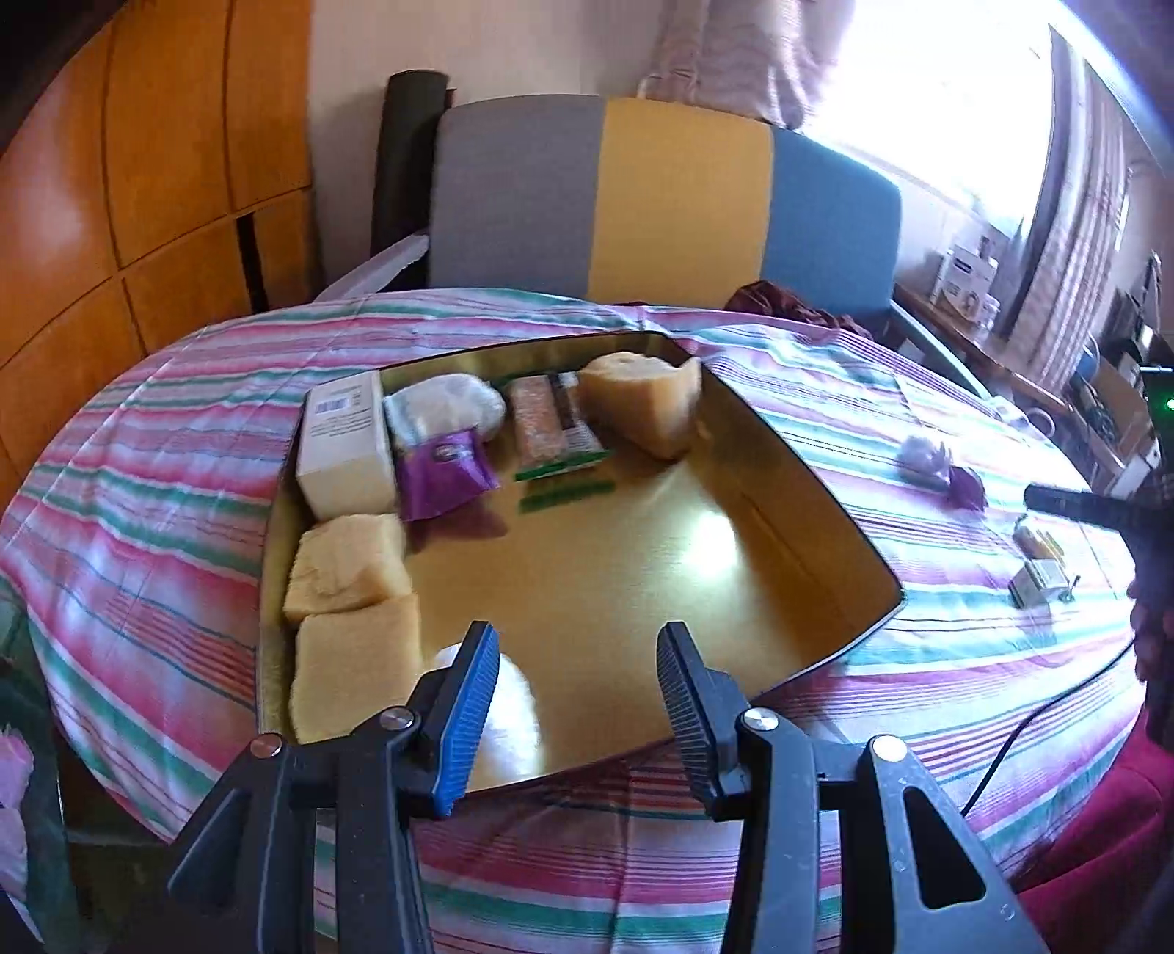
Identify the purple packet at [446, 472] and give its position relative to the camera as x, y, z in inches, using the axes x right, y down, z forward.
(-2.9, -0.9, 9.8)
